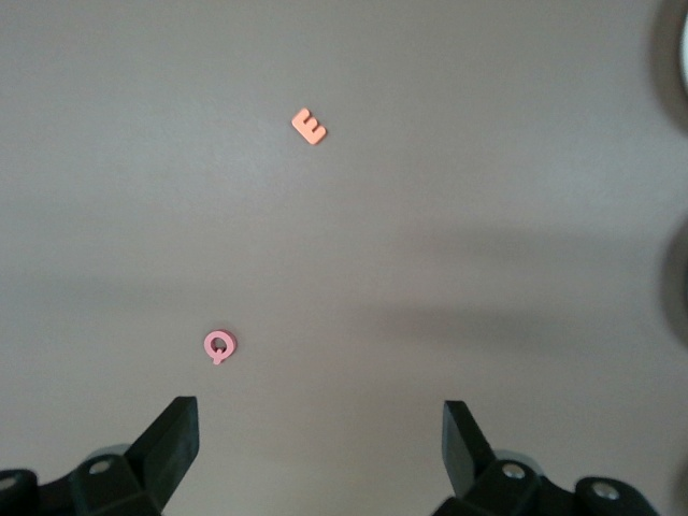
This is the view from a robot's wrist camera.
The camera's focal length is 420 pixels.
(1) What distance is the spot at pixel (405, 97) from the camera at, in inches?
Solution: 16 in
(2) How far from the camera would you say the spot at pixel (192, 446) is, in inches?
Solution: 6 in
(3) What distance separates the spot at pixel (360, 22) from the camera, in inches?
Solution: 15 in
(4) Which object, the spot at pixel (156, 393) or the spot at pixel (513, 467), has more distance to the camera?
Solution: The spot at pixel (156, 393)
